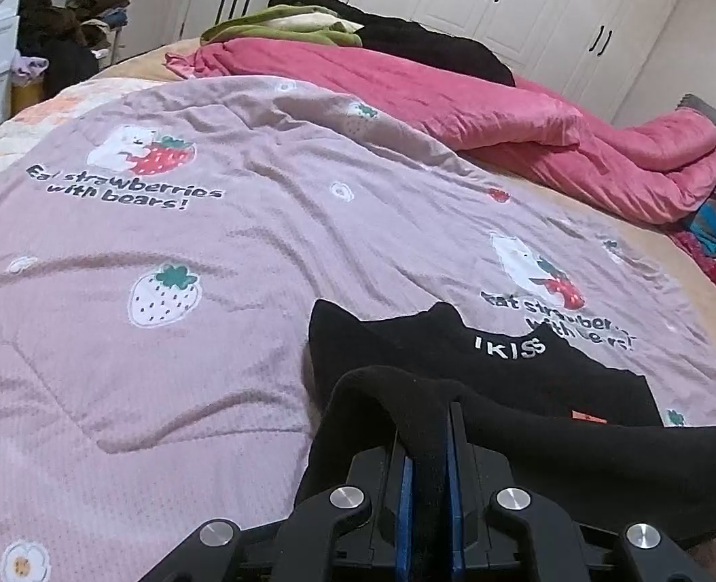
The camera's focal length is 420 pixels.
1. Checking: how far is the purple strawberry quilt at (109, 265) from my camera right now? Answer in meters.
About 0.327 meters
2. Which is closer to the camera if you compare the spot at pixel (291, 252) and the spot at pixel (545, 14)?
The spot at pixel (291, 252)
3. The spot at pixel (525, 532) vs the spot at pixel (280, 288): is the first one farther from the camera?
No
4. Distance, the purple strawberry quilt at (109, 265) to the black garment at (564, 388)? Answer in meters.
About 0.449 meters
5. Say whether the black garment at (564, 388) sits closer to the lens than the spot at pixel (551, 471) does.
No
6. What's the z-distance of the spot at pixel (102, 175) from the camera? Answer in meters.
About 0.424 meters
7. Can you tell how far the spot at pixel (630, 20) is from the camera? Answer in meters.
About 1.938 meters
